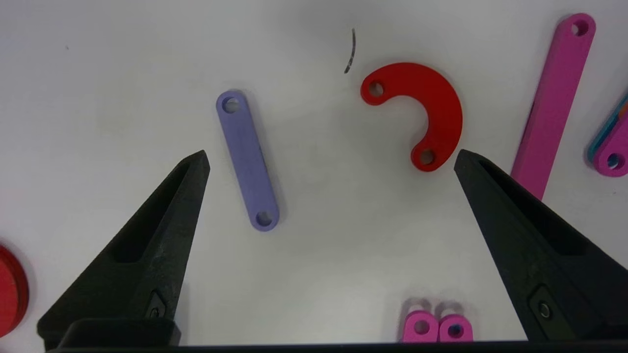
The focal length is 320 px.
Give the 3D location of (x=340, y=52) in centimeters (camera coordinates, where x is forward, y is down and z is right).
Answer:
(19.2, -7.4, 1.8)

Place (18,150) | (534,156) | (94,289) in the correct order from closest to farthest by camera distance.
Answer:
(94,289) < (534,156) < (18,150)

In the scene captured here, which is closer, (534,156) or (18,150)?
(534,156)

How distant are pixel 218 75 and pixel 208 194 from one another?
7.5cm

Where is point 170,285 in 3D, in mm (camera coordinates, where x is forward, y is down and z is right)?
(86, 30, -38)

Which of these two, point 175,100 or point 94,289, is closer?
point 94,289

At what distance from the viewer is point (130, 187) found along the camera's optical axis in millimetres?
204

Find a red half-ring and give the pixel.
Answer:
(442, 99)

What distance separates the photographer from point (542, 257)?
75 mm

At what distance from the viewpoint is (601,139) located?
183mm

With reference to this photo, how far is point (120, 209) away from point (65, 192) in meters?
0.039

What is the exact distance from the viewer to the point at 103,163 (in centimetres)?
20.4

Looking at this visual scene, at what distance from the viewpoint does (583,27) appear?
18.1 centimetres

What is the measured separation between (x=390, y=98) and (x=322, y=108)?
41mm

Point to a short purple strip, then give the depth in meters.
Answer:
(248, 160), 0.192 meters

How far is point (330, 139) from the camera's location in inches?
7.70

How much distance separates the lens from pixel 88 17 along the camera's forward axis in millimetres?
200

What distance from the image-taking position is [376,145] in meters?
0.194

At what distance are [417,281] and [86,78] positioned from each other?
0.247 m
